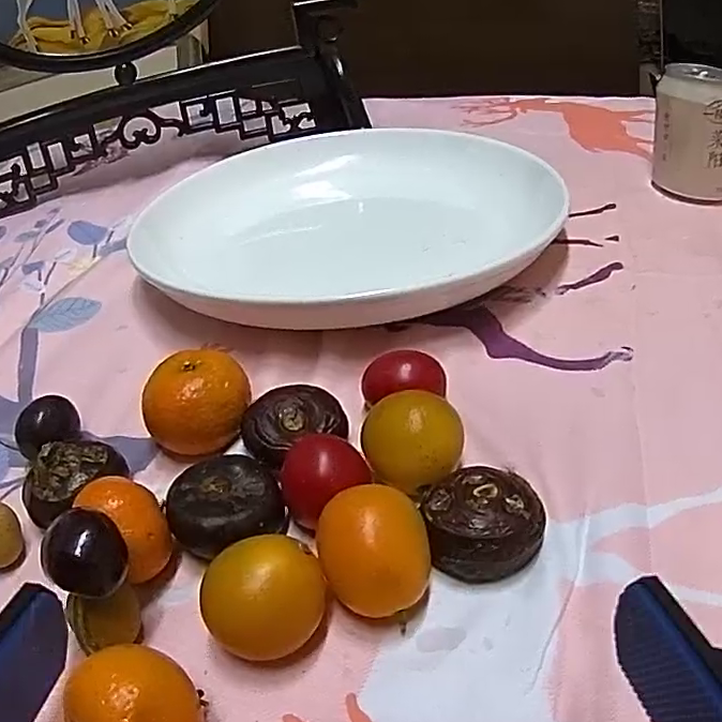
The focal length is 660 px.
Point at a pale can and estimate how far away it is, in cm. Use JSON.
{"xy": [702, 107], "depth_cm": 35.5}
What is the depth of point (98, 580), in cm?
17.1
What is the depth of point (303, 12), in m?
0.487
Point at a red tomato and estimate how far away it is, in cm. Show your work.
Pixel: (320, 465)
Edges: (285, 498), (352, 445)
Apparent size = sqrt((352 - 285)^2 + (498 - 445)^2) = 85 px
True size ≈ 2.9 cm
Distance = focal length * true size / apparent size = 660 * 2.9 / 85 = 22.5 cm
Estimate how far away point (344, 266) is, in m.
0.360
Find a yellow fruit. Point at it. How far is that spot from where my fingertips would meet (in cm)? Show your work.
Where the fingertips would meet: pixel (350, 580), depth ≈ 12.9 cm
Yellow fruit: pixel (260, 590), depth ≈ 17.6 cm
Forward = object depth - fingertip depth = 17.6 - 12.9 = 4.7 cm
Right of the fingertips ≈ -2.4 cm
Down from the fingertips ≈ 1.7 cm
Distance = sqrt(forward^2 + right^2 + down^2) = sqrt(4.7^2 + (-2.4)^2 + 1.7^2) = 5.5 cm
